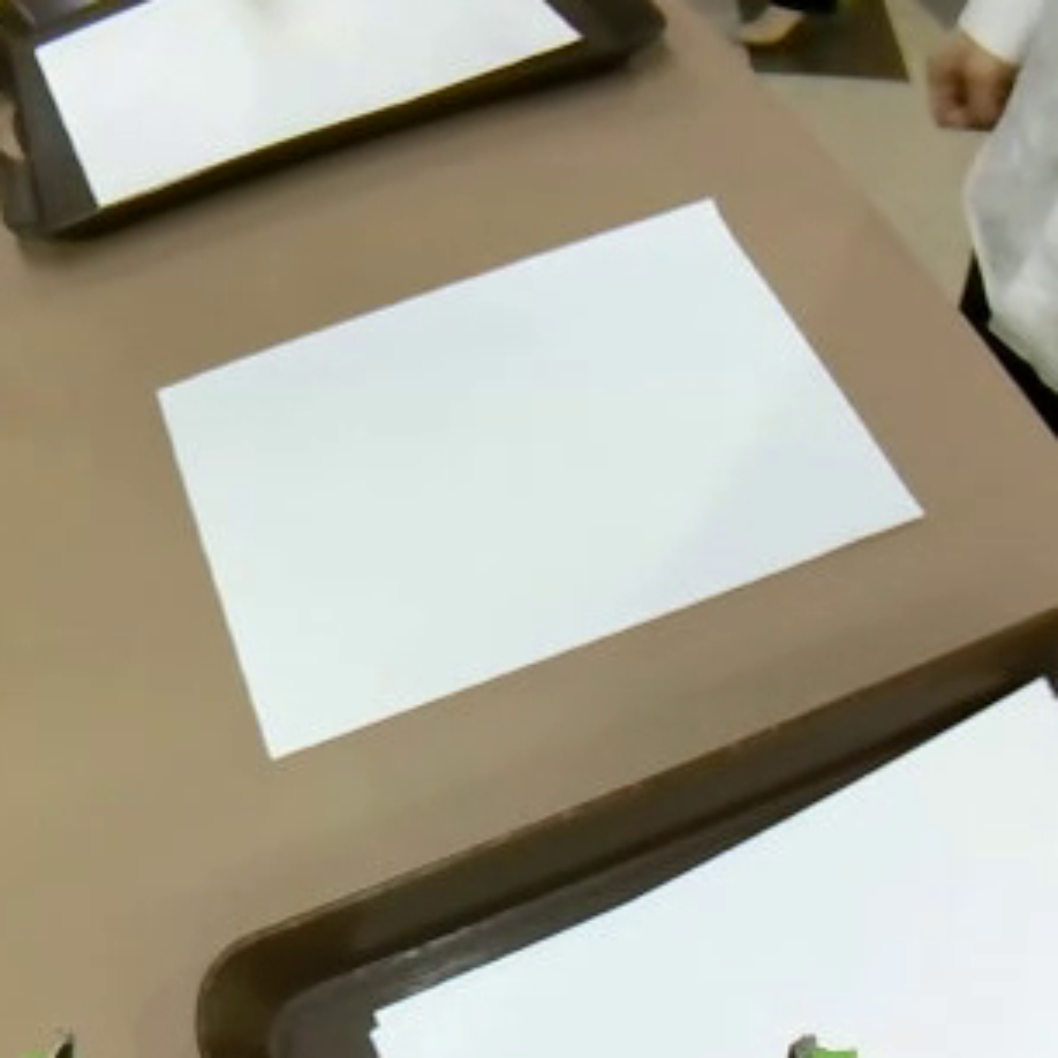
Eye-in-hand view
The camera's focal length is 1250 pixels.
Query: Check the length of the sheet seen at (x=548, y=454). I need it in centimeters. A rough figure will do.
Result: ~29 cm
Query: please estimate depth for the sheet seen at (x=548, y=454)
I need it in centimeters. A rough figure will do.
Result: ~54 cm
